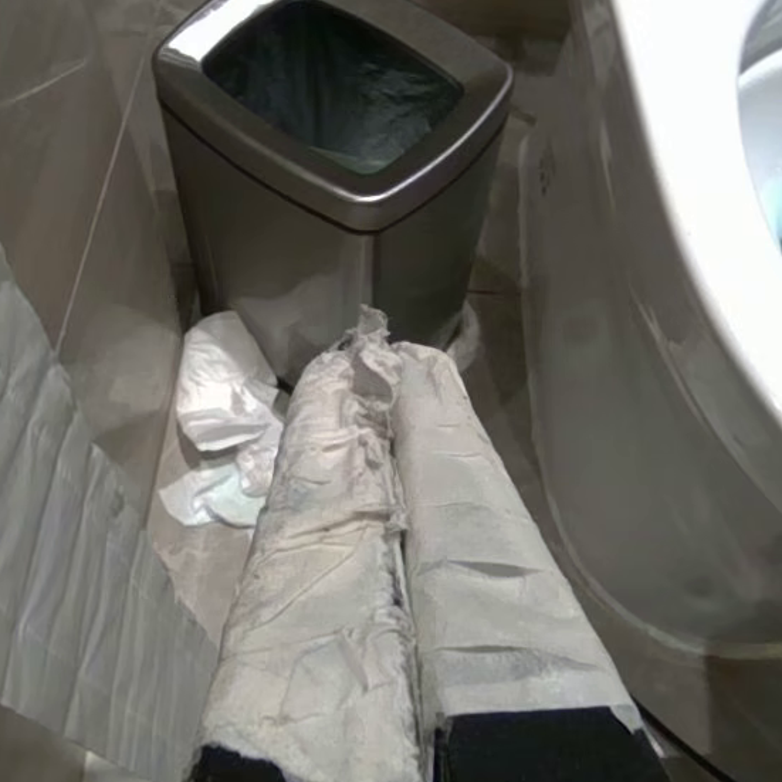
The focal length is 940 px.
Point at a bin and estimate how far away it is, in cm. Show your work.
Position in the image: (335, 98)
Edge pixels: (177, 192), (502, 124)
Apparent size = √((502 - 177)² + (192 - 124)²) = 332 px
Physical size ≈ 24.1 cm
Distance from the camera = focal length · physical size / apparent size = 940 · 24.1 / 332 = 68.2 cm
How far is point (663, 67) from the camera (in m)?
0.45
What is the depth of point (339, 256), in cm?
63.5
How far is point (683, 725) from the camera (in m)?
0.73
